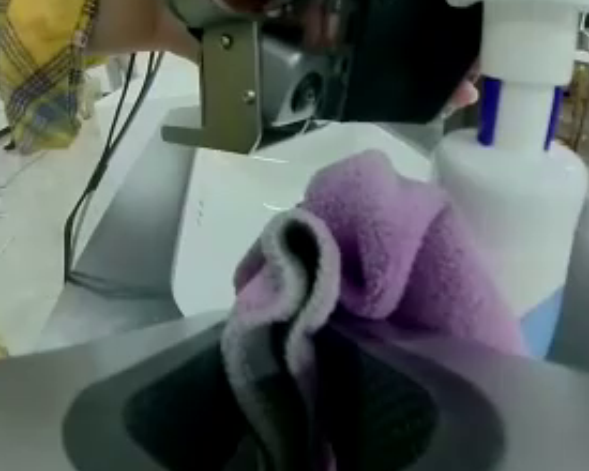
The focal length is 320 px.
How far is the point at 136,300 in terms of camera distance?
0.734 feet

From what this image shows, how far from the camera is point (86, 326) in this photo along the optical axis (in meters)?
0.200

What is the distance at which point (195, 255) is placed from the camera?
0.275 meters

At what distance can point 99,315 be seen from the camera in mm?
208

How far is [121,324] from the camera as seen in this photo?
0.674 feet

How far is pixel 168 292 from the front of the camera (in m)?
0.235
